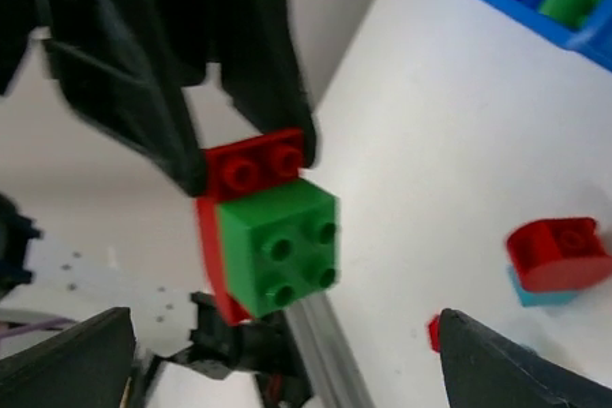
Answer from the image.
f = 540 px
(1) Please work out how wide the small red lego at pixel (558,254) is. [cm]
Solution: ~5.5 centimeters
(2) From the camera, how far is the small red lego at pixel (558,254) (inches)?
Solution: ~12.5 inches
